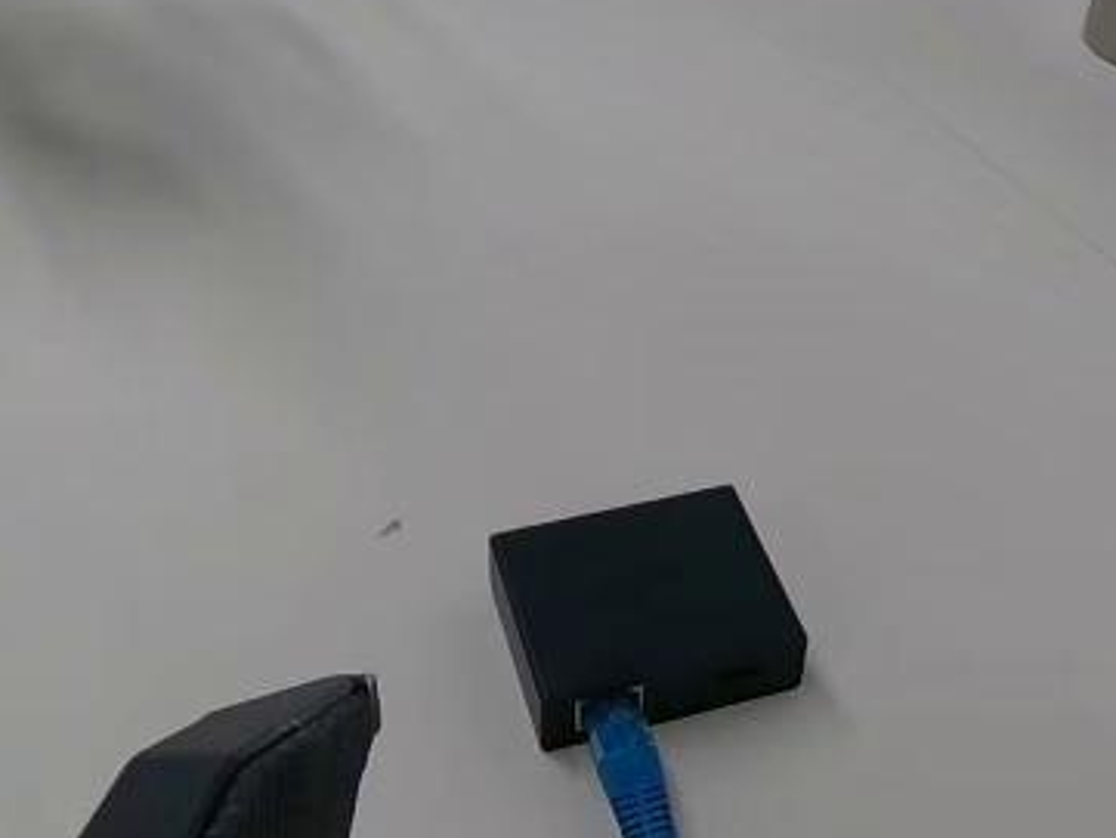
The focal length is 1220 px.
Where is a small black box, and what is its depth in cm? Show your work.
Position in the image: (660, 601)
Edge pixels: (510, 645), (777, 578)
Span in pixels = √((777 − 510)² + (645 − 578)²) = 275 px
Actual span ≈ 5.5 cm
Distance from the camera = focal length × actual span ÷ span in pixels = 1220 × 5.5 ÷ 275 = 24.4 cm
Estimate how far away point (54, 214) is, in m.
0.334
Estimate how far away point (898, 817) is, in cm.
23.3
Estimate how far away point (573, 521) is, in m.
0.252
